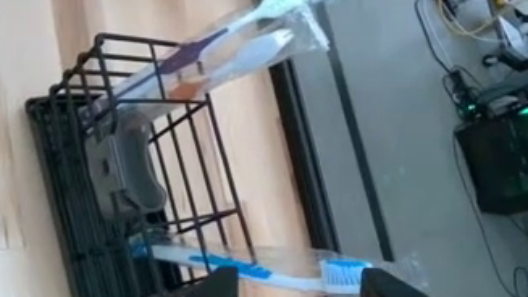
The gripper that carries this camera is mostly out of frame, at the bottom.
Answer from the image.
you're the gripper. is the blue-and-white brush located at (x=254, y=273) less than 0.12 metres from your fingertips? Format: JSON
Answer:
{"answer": false}
